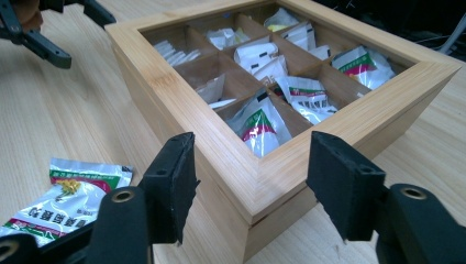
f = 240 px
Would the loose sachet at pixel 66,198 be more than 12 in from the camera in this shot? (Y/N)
N
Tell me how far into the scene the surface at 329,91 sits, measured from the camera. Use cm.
Somewhere near 23 cm.
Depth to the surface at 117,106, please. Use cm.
Estimated at 29 cm.
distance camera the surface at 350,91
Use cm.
Its depth is about 21 cm.
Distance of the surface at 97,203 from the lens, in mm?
199 mm, roughly.
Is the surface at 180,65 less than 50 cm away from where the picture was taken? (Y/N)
Y
